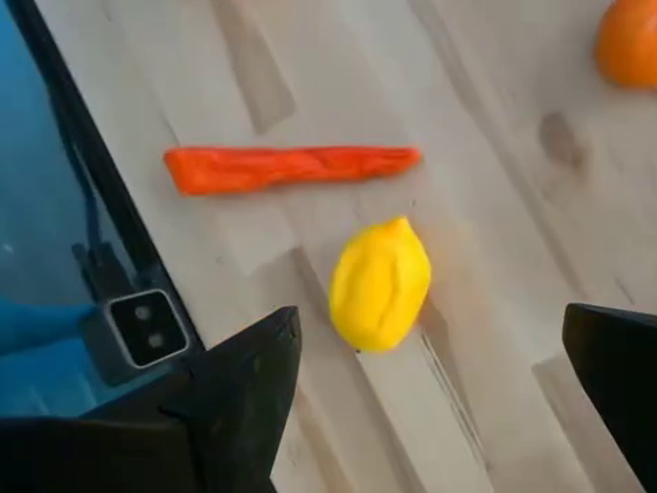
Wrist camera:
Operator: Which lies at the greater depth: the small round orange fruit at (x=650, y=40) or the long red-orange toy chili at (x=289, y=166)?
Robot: The long red-orange toy chili
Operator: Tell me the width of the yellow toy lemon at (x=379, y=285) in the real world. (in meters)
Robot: 0.05 meters
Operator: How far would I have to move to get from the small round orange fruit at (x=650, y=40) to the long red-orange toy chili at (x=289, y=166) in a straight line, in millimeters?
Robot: 183 millimeters
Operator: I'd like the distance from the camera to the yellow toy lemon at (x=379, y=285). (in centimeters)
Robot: 21 centimeters
